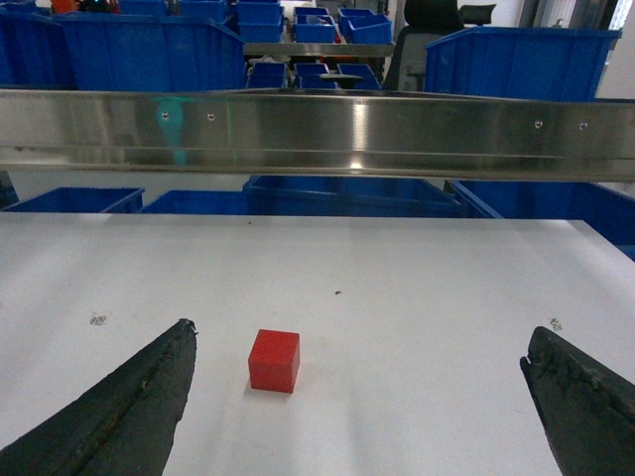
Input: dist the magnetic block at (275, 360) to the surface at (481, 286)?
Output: 27.0 cm
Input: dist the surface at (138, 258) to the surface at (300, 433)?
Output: 31.9 cm
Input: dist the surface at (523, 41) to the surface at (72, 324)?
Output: 101.4 cm
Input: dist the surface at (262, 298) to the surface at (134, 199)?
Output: 119.4 cm
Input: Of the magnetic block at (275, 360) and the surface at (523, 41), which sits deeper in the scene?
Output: the surface at (523, 41)
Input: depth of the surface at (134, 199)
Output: 142.2 cm
